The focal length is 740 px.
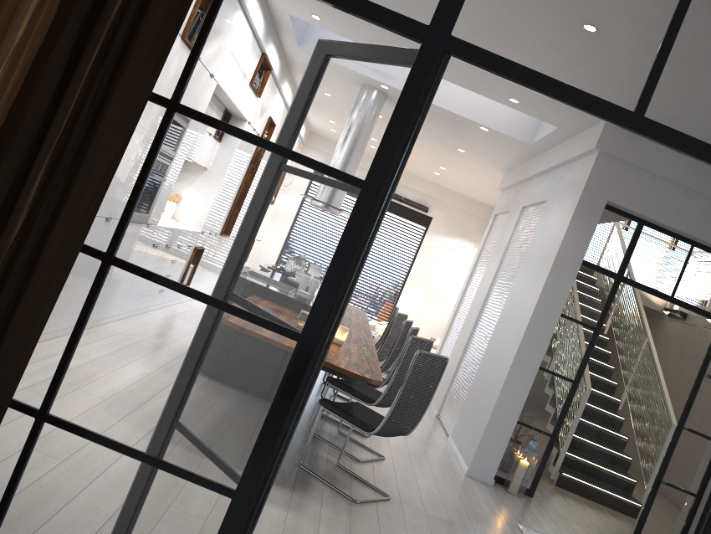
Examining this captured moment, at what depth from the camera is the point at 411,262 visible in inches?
590

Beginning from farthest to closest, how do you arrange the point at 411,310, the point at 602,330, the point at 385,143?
the point at 411,310 → the point at 602,330 → the point at 385,143

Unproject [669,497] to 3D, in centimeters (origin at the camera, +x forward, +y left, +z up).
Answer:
(672, -284, -208)

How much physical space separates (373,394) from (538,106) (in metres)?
3.13

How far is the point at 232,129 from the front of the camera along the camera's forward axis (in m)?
2.29

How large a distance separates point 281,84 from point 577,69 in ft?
3.05

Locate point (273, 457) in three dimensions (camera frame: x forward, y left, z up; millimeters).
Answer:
(2303, 250, -584)

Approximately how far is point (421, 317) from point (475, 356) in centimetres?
670

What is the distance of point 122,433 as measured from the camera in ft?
7.59

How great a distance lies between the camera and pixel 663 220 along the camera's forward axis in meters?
6.49

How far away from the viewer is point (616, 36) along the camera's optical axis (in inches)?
90.5

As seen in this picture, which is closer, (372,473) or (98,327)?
(98,327)

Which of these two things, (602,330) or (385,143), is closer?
(385,143)

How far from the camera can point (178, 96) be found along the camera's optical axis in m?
2.29

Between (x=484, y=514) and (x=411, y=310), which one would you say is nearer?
(x=484, y=514)

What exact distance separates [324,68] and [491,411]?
482 centimetres

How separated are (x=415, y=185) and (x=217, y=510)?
12.8 meters

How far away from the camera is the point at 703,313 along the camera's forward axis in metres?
6.68

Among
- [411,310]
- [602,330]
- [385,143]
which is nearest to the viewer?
[385,143]

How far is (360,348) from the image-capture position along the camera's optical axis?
5.41 meters

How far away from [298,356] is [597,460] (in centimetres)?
680

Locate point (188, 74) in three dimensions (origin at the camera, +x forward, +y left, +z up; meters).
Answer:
(2.29, 0.52, 0.60)

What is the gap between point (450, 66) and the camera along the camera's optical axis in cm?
678
